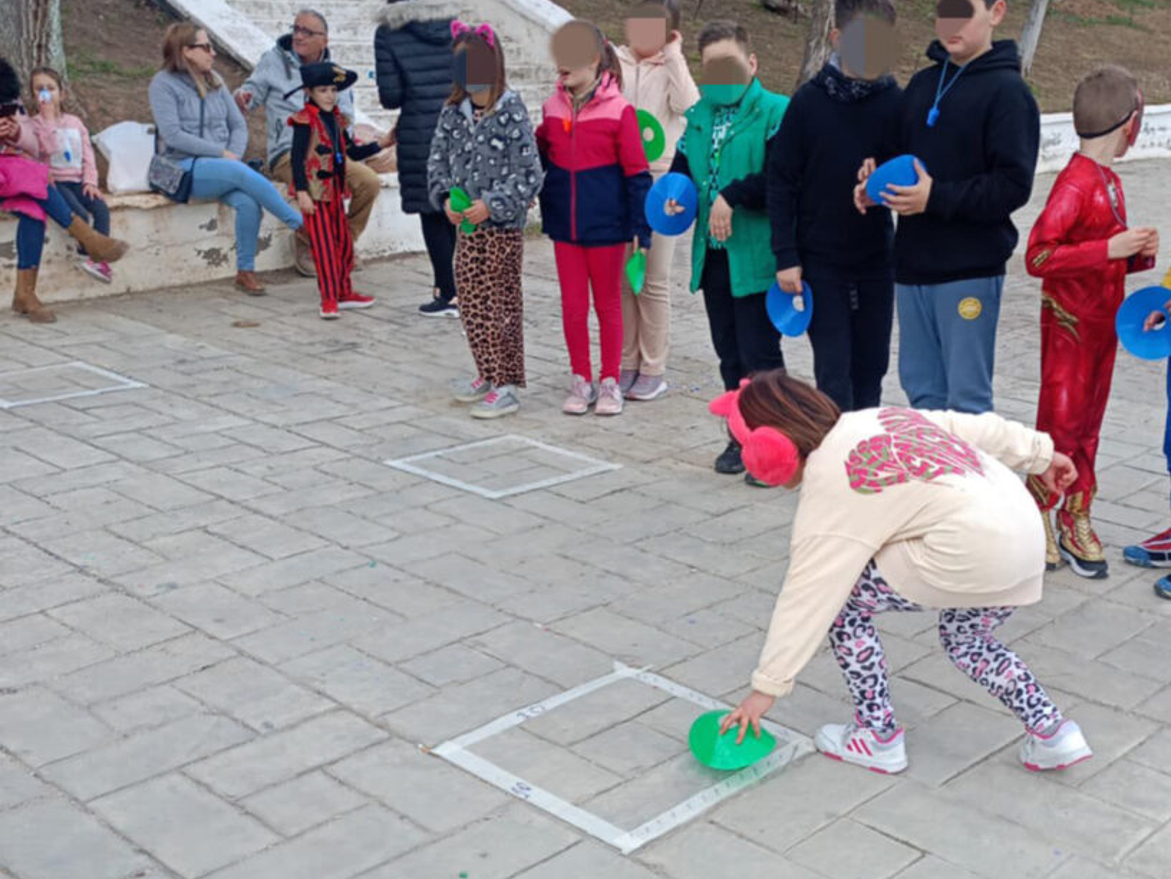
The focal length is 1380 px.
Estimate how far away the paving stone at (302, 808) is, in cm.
350.4
